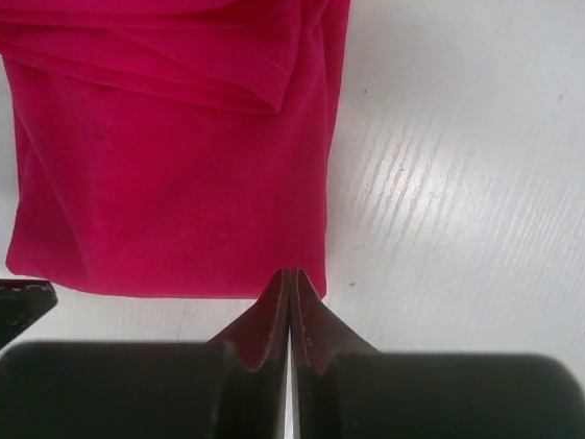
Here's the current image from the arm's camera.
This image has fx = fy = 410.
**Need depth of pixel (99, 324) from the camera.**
250 mm

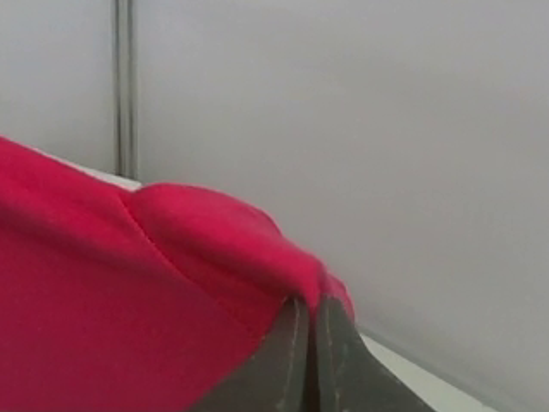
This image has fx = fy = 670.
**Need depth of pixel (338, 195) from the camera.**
976 mm

